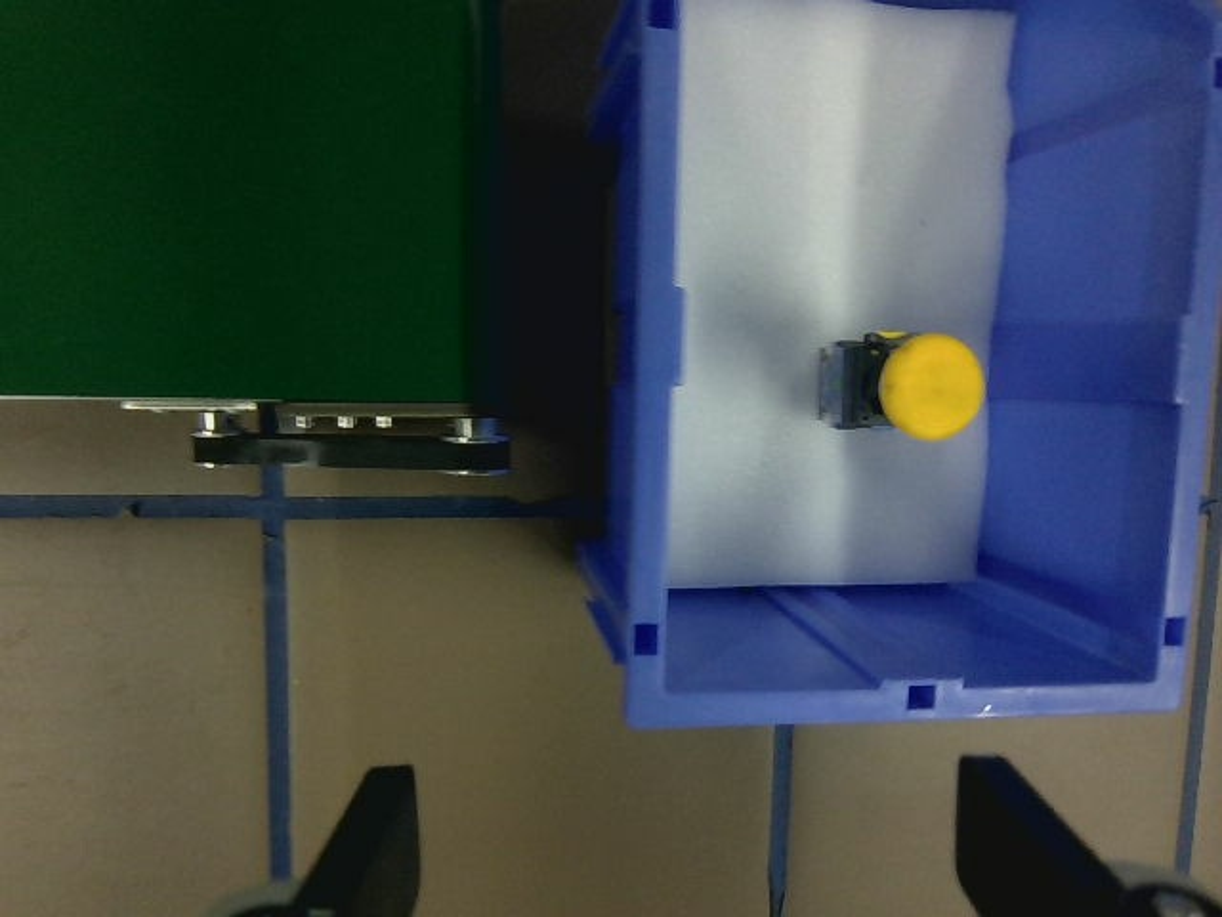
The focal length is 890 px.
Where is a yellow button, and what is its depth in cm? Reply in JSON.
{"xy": [930, 386], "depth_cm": 31.6}
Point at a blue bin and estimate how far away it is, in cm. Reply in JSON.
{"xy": [1072, 619], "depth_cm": 35.2}
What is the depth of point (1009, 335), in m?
0.39
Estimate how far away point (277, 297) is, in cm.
31.5
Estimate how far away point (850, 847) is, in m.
0.45
